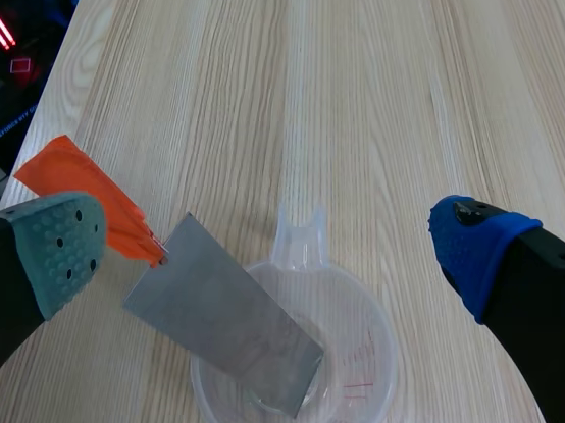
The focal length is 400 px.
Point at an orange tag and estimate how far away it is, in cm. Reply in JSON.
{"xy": [60, 167], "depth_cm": 12.4}
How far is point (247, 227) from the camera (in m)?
0.300
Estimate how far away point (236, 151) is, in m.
0.329
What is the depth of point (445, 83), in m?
0.392
